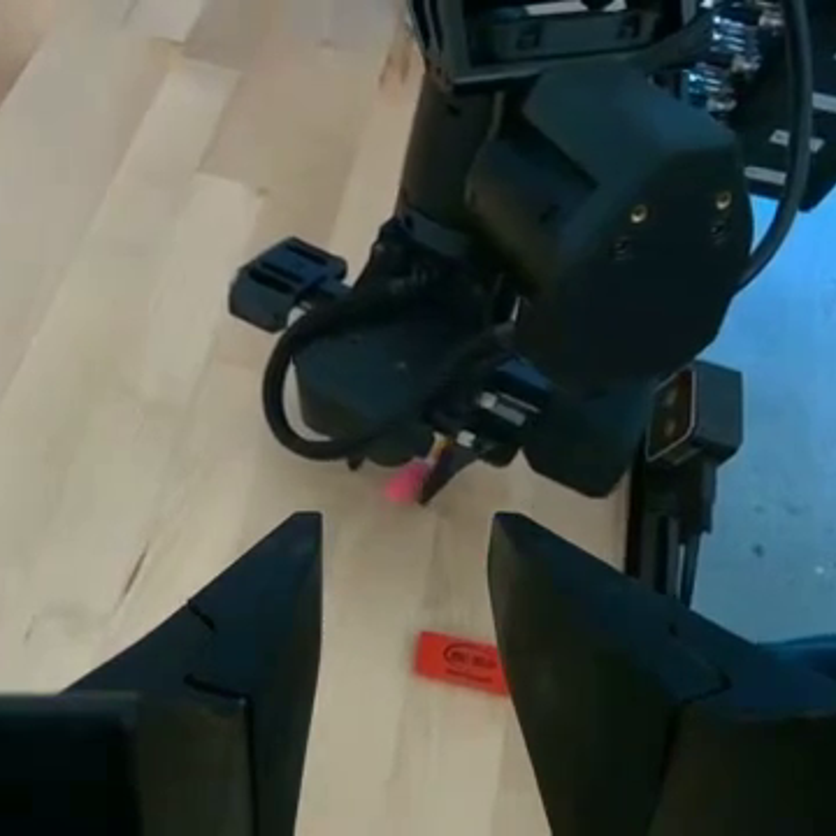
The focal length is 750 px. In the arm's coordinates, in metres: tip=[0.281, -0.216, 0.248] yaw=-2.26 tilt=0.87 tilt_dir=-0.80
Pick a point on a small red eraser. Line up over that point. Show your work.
Small red eraser: at (456, 660)
Spot straight below the gripper: (291, 750)
Gap right in the picture ≈ 0.074 m
Gap up in the picture ≈ 0.038 m
Picture right, in the arm's axes = (cos(yaw), sin(yaw)) = (cos(-2.26), sin(-2.26)) = (-0.636, -0.772)
Picture up, in the arm's axes = (-sin(yaw), cos(yaw)) = (0.772, -0.636)
Move = gap right × picture right + gap up × picture up = 0.074 × (-0.636, -0.772) + 0.038 × (0.772, -0.636) = (-0.018, -0.081) m
New position = tip + move = (0.281, -0.216) + (-0.018, -0.081) = (0.263, -0.297) m
Distance to move = √((-0.018)² + (-0.081)²) = 0.083 m
Lined up before moving (within 0.02 m)? 0.083 ≥ 0.02, so no
